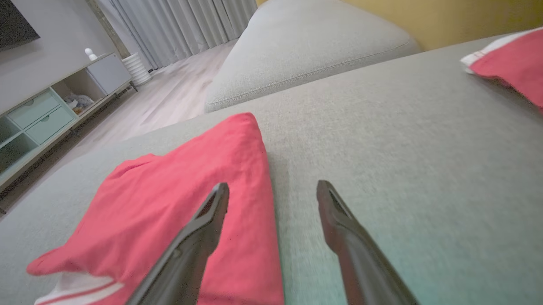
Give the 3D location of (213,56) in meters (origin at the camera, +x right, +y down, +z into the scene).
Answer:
(-0.747, -1.224, 2.874)

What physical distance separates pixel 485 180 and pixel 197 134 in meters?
0.316

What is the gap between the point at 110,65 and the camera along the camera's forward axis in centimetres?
246.3

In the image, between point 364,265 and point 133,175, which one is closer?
point 364,265

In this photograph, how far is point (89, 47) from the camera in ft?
8.572

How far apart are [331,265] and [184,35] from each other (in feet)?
13.147

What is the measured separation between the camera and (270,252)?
12.9cm

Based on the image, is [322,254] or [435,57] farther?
[435,57]

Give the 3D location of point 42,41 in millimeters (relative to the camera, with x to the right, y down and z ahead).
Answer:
(-2296, -1118, 2110)

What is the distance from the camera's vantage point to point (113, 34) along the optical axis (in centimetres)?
282.6

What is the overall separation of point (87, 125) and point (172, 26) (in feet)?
6.405

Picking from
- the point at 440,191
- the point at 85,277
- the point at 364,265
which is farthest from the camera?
the point at 85,277

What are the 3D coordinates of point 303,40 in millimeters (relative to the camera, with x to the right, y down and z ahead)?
(86, -300, 606)

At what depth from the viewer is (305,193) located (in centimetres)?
17.1

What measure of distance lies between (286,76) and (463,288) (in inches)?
19.40

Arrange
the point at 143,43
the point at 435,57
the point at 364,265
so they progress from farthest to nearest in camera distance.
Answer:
1. the point at 143,43
2. the point at 435,57
3. the point at 364,265

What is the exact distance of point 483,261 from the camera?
10.6 centimetres

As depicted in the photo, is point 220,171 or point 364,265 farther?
point 220,171

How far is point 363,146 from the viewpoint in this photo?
0.191m

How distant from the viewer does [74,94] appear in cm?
231.2

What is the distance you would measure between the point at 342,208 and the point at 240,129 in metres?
0.120

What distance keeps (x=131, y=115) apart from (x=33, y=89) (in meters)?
0.949

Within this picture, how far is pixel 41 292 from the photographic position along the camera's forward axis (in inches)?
7.28
